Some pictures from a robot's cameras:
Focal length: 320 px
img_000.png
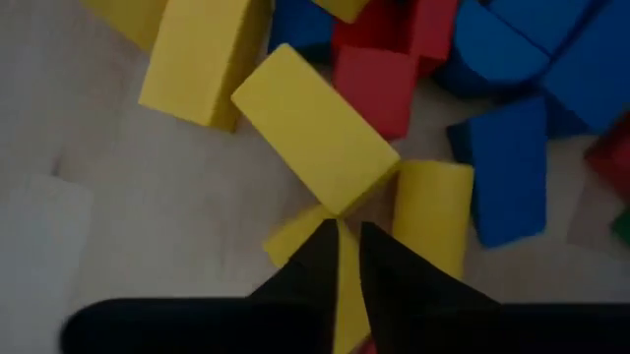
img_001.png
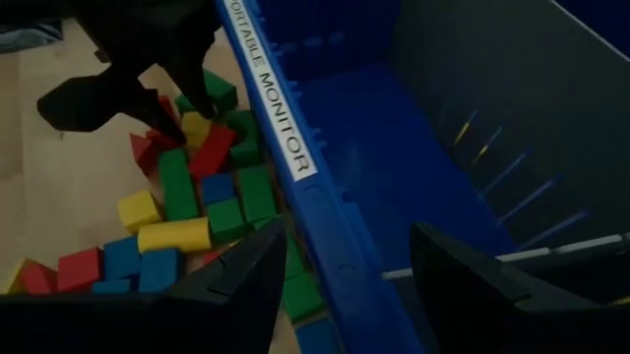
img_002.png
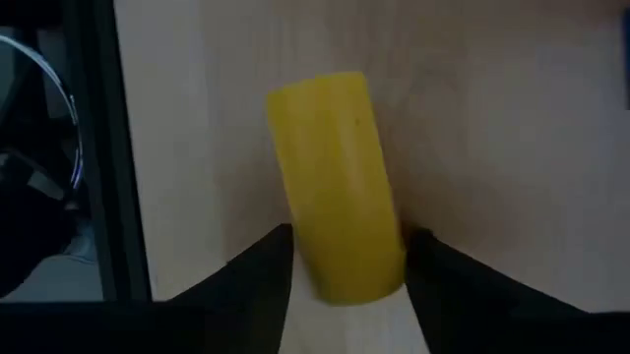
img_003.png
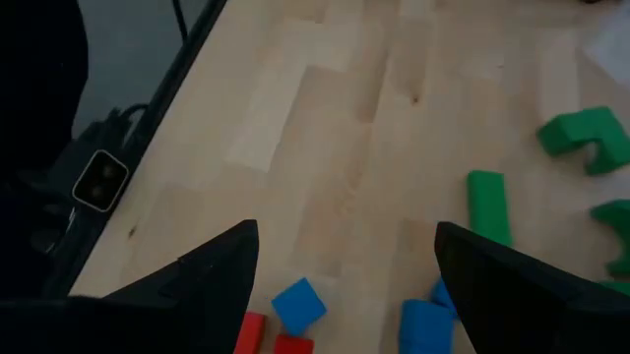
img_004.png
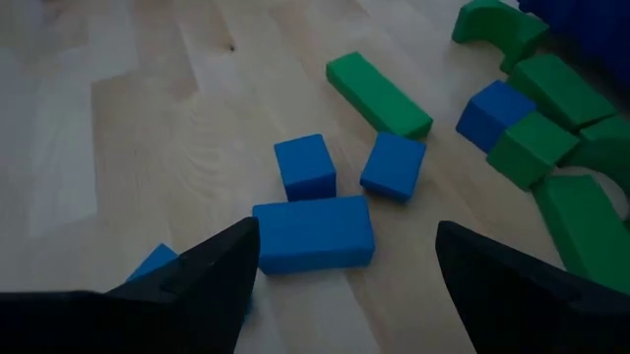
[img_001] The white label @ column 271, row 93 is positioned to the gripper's left.
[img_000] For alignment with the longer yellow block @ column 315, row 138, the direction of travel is left.
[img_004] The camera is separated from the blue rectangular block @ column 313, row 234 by 16 cm.
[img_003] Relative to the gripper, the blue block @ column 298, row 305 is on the left.
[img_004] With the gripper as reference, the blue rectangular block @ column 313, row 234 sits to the left.
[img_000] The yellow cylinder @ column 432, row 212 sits 4 cm from the gripper's fingertips.
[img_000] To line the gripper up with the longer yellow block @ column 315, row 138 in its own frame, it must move 3 cm up.
